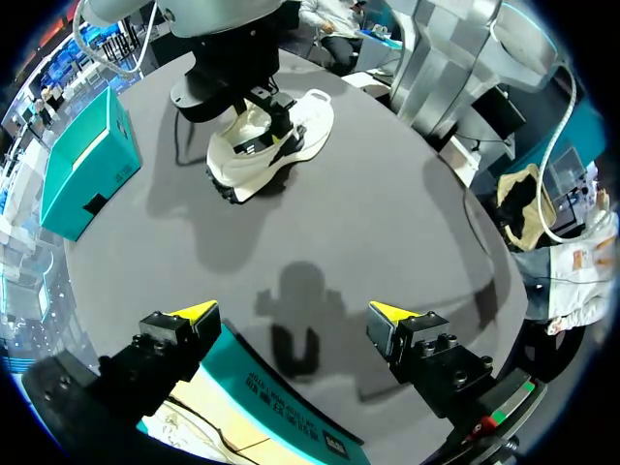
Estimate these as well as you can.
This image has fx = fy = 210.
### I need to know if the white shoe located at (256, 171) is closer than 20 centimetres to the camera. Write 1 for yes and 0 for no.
0

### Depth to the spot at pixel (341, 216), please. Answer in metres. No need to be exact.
0.35 metres

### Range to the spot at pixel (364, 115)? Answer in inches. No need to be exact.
17 inches

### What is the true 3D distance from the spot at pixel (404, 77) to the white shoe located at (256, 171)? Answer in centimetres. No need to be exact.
77 centimetres

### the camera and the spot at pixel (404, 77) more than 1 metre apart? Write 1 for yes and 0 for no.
0

